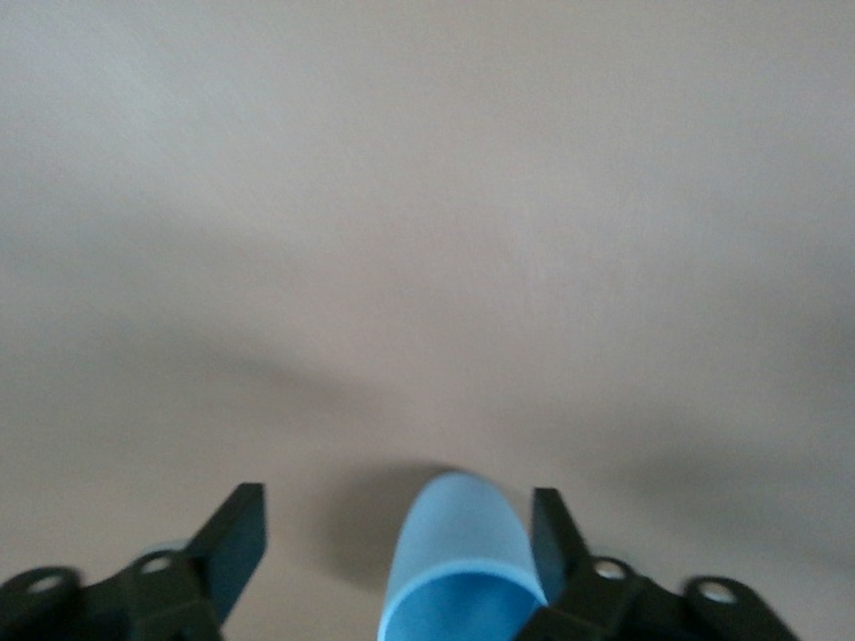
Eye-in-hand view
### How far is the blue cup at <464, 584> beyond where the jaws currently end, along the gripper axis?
Close to 3.5 in.

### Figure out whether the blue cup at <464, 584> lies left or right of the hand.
From what I can see, right.

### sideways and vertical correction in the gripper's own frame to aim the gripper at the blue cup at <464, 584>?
Go 1.0 in to the right and 3.0 in down.

